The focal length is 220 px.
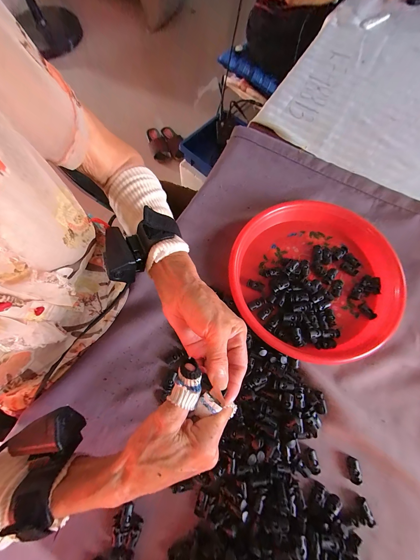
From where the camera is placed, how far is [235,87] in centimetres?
90.5

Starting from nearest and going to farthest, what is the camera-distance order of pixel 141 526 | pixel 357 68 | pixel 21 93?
pixel 21 93, pixel 141 526, pixel 357 68

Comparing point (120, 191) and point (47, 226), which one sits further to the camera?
point (120, 191)

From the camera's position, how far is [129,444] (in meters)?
0.169

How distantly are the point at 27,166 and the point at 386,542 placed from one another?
548 mm

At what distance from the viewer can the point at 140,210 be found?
0.267m

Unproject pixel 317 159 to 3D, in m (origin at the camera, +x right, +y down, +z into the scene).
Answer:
(0.207, -0.230, 0.453)

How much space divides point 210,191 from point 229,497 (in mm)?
464

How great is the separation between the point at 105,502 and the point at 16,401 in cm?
23.2

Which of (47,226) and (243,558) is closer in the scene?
(47,226)

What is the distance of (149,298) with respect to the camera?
13.53 inches

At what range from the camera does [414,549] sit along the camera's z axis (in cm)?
25.2

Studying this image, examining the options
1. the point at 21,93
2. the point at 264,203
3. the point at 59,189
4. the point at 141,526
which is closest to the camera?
the point at 21,93

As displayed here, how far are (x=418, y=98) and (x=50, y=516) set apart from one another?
2.973 feet

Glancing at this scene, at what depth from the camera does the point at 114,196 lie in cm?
28.8

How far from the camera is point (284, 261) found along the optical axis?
36.7 centimetres

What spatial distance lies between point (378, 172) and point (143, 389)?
22.25 inches

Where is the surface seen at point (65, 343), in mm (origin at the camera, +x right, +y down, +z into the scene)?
(-188, 84, 268)

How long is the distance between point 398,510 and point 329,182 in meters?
0.498

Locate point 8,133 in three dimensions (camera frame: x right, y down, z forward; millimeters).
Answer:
(-147, -105, 159)

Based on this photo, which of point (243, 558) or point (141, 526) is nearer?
point (243, 558)

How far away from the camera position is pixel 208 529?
0.792 feet

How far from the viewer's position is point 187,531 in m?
0.246
